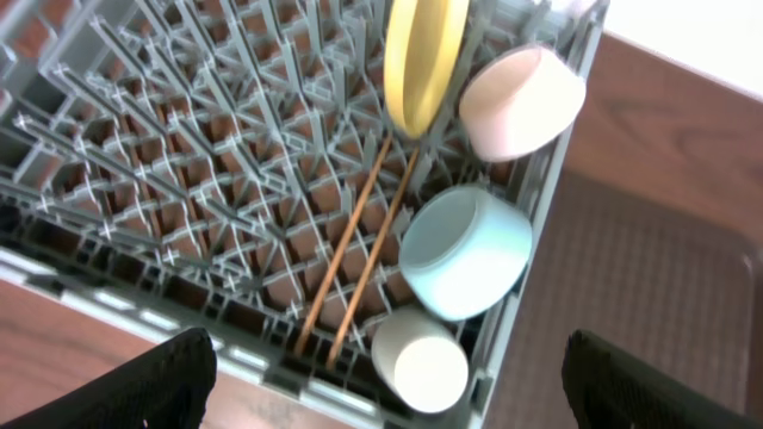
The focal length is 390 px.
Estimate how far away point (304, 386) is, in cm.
30.5
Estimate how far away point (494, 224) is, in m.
0.294
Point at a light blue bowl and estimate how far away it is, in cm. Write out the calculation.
Location: (467, 240)
Opposite edges: (428, 308), (498, 198)
Size in the image = √((498 − 428)² + (308 − 198)²) = 130 px
Actual size ≈ 10.5 cm
Distance from the camera = focal length × actual size / size in the image = 390 × 10.5 / 130 = 31.5 cm
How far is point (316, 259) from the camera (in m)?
0.393
